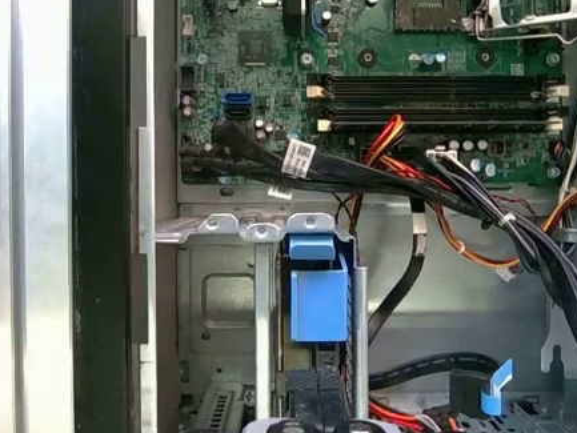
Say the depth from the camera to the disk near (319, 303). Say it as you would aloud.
twenty centimetres

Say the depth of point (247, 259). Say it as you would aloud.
thirty-five centimetres

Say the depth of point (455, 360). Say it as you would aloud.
twenty-four centimetres

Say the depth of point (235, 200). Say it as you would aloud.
thirty-five centimetres

